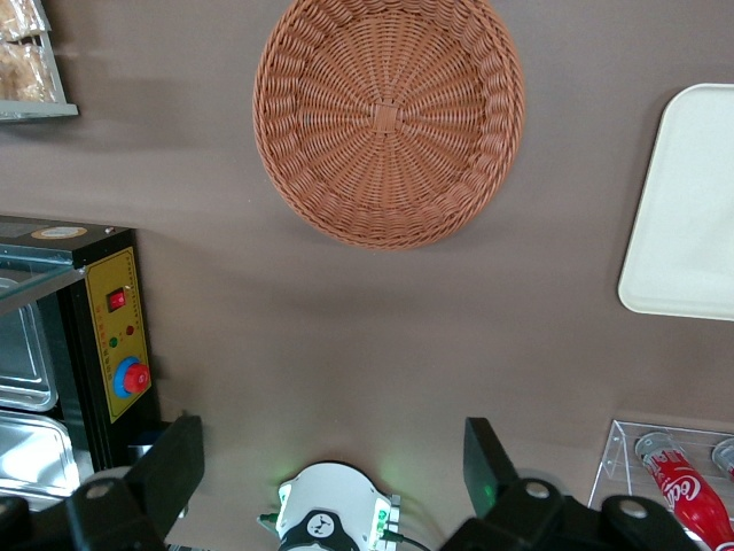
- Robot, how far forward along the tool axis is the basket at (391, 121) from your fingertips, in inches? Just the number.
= 15.5
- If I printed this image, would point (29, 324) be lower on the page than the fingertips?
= no
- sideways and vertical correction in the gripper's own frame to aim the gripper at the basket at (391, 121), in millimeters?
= right 40, then up 178
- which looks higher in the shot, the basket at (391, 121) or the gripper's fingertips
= the basket at (391, 121)
